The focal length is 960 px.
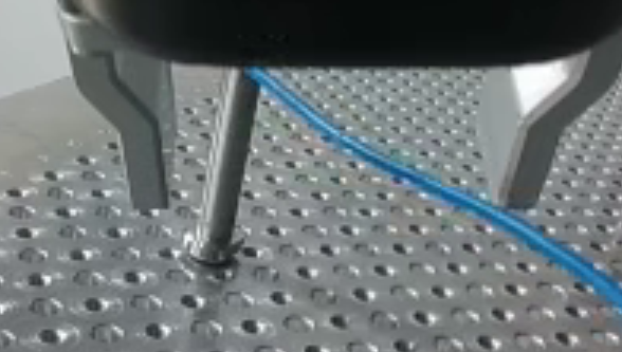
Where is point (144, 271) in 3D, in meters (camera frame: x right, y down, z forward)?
(-0.051, 0.029, 0.292)

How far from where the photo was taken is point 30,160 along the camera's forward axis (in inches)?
13.71

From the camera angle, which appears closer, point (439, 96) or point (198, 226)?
point (198, 226)

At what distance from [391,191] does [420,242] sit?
4.3 cm

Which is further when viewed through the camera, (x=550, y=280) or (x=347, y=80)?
(x=347, y=80)

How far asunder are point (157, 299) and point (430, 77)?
30.8 centimetres

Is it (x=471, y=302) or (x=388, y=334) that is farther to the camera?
(x=471, y=302)

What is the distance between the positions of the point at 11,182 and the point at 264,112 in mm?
144

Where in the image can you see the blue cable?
(598,286)

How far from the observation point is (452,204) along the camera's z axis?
383 millimetres

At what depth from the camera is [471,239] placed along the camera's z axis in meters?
0.359

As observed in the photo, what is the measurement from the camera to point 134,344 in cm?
25.6

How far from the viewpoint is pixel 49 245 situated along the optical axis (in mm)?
295

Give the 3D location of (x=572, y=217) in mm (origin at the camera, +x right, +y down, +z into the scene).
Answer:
(105, 16, 397)

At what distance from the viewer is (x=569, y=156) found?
0.467m

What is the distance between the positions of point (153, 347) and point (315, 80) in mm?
267

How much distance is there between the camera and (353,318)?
290mm

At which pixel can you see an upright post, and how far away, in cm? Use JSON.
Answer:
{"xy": [226, 153], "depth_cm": 29.2}

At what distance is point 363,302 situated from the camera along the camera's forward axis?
0.986 feet
